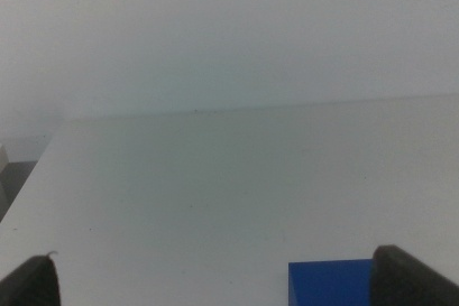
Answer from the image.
- Is the blue cube on the left or right of the gripper as seen in the photo?
= right
- How far does the arm still need to advance before the fingertips are even with the blue cube in inches? Number only.
= 5.7
